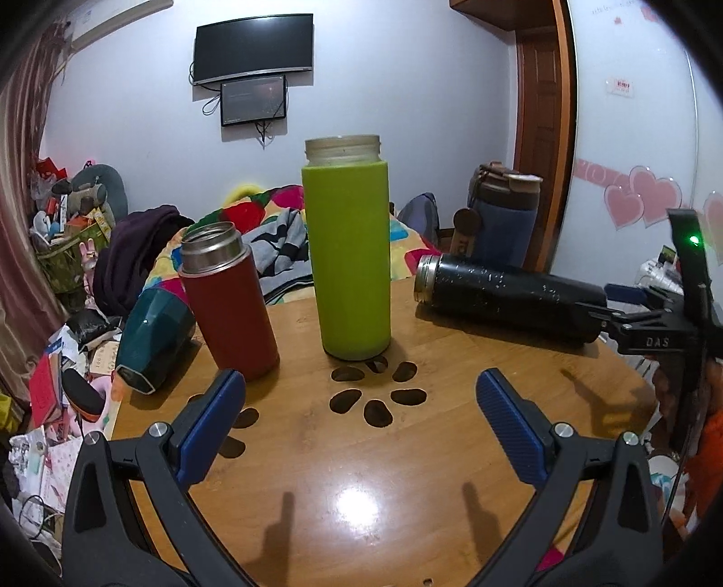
For the red cup @ (231, 298) and the point at (528, 121), which is farther from the camera?
the point at (528, 121)

How far is the dark teal cup @ (154, 334) from where the picture was taken? A rough figure will do. Say it as you would aloud.
nineteen centimetres

Need depth of the green cup @ (348, 253) from the camera. A rough figure will do. Say it as you would aloud.
nineteen centimetres

Is the point at (204, 134) less than 200 centimetres out from the lens? Return a boolean.
true

How far is the dark teal cup @ (154, 334) from the point at (375, 63)? A rough figure will do. Say it as you would aloud.
one hundred ninety-eight centimetres

So how far away from us is the point at (430, 290) in this picture? A rough figure will do. Say it as you would aloud.
twenty-seven centimetres

Find the distance between the point at (375, 63) and the camera. A rough figure will do. Say it as you would aloud.
one hundred thirty-eight centimetres

